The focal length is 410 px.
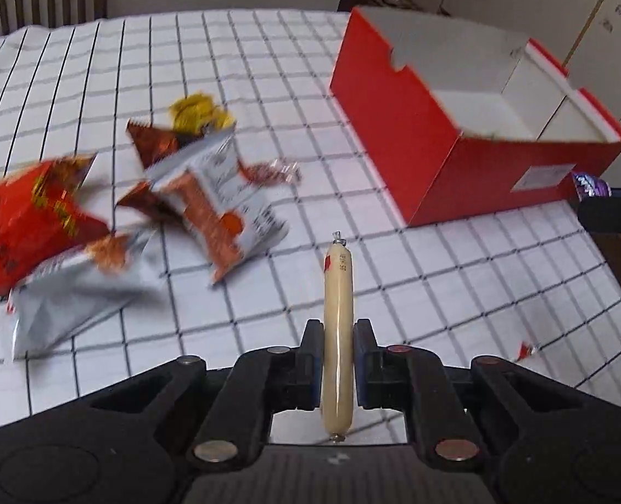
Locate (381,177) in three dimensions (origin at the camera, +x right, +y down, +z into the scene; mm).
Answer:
(64, -67, 362)

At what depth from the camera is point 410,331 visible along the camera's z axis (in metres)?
0.282

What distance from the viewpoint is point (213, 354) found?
0.249 meters

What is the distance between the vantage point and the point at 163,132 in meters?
0.276

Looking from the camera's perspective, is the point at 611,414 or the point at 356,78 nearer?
the point at 611,414

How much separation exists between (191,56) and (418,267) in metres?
0.345

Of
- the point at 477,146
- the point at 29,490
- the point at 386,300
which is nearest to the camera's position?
the point at 29,490

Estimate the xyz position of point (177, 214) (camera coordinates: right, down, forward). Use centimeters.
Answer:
(-9.1, -2.5, 27.0)

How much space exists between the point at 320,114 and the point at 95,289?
0.277 meters

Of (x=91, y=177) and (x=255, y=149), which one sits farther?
(x=255, y=149)

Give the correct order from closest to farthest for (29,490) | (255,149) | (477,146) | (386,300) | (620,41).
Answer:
1. (29,490)
2. (477,146)
3. (386,300)
4. (255,149)
5. (620,41)

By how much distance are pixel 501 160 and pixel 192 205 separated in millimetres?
224

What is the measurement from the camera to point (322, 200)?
336 mm

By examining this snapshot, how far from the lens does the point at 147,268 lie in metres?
0.232

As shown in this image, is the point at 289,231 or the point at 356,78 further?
the point at 356,78

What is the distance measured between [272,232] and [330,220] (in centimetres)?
5.5

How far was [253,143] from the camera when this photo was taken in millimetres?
359

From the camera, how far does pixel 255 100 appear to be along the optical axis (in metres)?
0.395

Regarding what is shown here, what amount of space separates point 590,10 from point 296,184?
6.147 feet

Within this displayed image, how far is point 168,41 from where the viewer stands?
1.426ft

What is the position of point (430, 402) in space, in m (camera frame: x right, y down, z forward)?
(0.023, 0.030, 0.075)

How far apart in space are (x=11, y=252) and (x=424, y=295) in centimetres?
29.5

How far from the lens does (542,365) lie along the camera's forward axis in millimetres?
281
